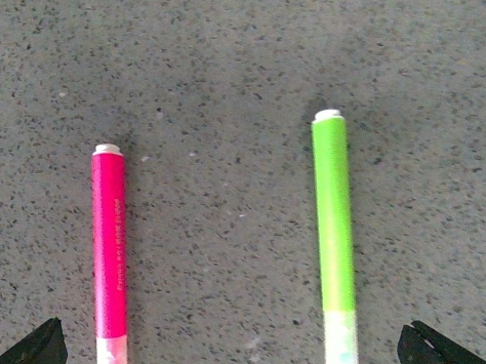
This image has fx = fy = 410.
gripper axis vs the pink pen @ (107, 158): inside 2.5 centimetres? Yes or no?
No.
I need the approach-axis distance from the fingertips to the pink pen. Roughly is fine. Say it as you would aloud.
Twelve centimetres.
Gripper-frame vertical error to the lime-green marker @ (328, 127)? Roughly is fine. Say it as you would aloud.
Up: two centimetres.
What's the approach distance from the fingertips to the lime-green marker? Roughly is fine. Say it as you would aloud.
Twelve centimetres.
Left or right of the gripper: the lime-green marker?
Right.
